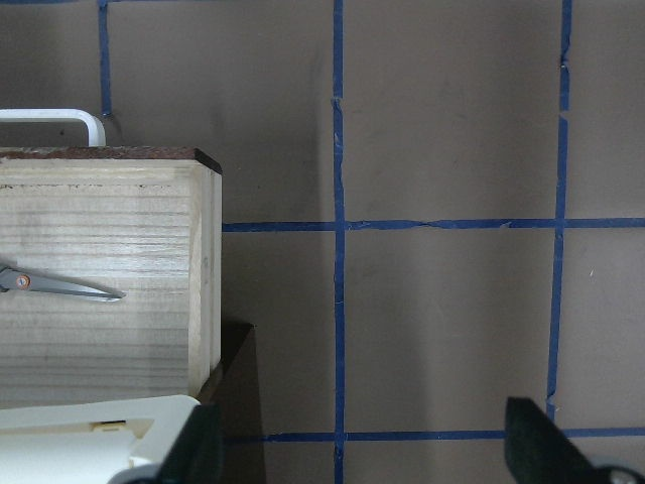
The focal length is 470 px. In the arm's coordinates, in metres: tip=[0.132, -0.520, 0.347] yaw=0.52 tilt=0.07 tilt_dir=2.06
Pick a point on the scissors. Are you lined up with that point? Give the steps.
Scissors: pixel (14, 277)
Where the gripper would land: (336, 281)
Gap right in the picture ≈ -0.272 m
Gap up in the picture ≈ 0.026 m
Picture right, in the arm's axes = (cos(yaw), sin(yaw)) = (cos(0.52), sin(0.52)) = (0.868, 0.497)
Picture up, in the arm's axes = (-sin(yaw), cos(yaw)) = (-0.497, 0.868)
Move = gap right × picture right + gap up × picture up = -0.272 × (0.868, 0.497) + 0.026 × (-0.497, 0.868) = (-0.249, -0.113) m
New position = tip + move = (0.132, -0.520) + (-0.249, -0.113) = (-0.117, -0.633) m
Length of the move = √((-0.249)² + (-0.113)²) = 0.273 m
Lined up (within 0.02 m)? 0.273 ≥ 0.02, so no
